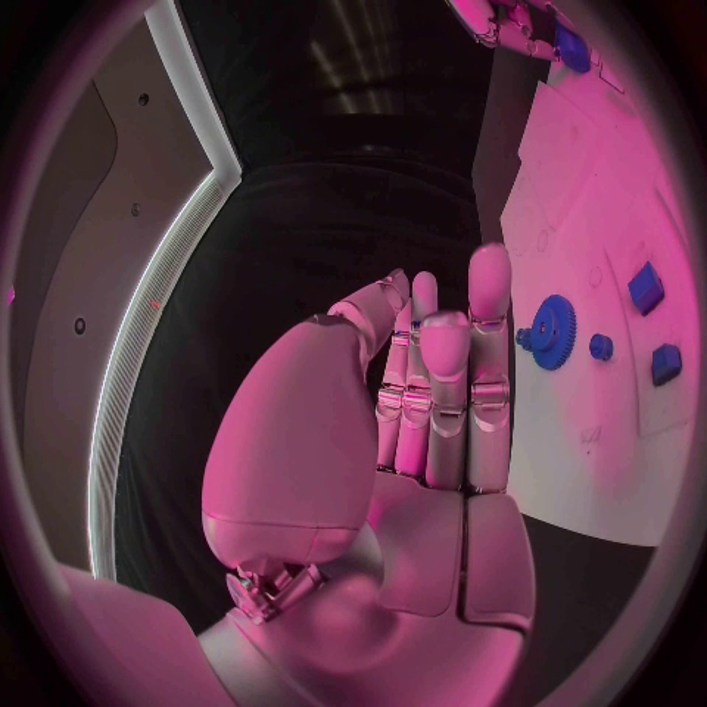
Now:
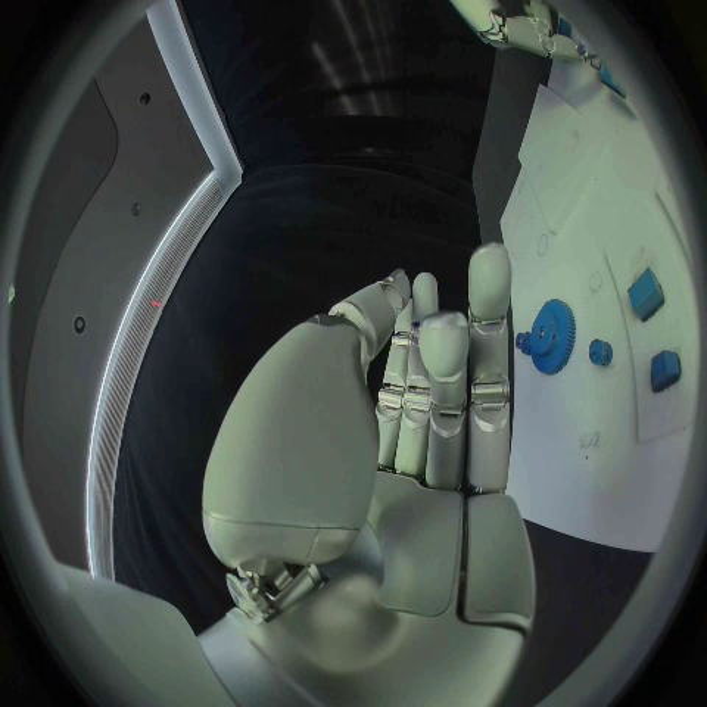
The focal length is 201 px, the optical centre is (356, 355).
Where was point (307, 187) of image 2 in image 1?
[306, 186]
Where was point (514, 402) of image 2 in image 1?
[515, 399]
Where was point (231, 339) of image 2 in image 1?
[231, 339]
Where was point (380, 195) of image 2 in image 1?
[379, 193]
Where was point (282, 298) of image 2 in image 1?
[281, 297]
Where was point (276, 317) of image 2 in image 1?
[275, 316]
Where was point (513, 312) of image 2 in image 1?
[513, 310]
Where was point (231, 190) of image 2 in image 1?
[231, 190]
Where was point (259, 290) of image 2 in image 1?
[259, 290]
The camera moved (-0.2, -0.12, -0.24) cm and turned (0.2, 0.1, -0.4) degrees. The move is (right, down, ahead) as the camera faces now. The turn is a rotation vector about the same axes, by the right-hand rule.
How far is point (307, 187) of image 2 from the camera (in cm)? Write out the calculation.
In image 1: (306, 186)
Lens distortion: too large to triangulate
Estimated depth: about 96.9 cm
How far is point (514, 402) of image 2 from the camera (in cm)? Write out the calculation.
In image 1: (515, 399)
Lens distortion: too large to triangulate
Estimated depth: about 21.1 cm
